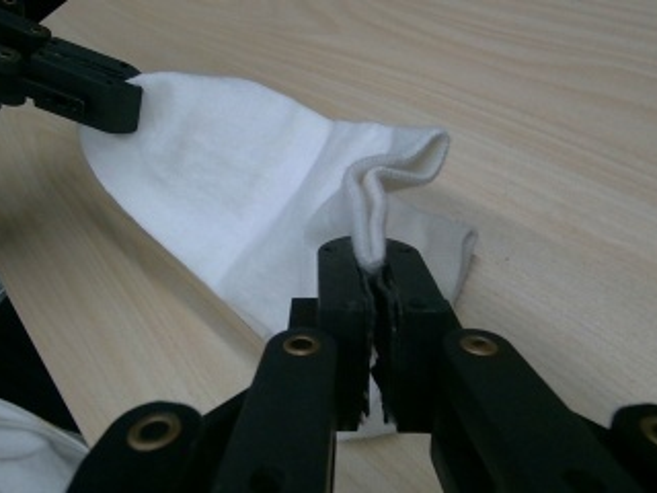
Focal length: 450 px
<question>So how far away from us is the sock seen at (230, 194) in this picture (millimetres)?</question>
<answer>Roughly 174 millimetres</answer>
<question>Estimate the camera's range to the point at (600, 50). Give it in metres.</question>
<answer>Roughly 0.205 metres</answer>
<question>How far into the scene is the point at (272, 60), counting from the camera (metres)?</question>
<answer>Roughly 0.271 metres</answer>
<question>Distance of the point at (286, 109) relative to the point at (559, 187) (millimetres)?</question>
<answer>Roughly 112 millimetres</answer>
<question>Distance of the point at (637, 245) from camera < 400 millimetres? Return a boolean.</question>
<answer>True</answer>
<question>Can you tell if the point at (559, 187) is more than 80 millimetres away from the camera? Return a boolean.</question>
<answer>True</answer>
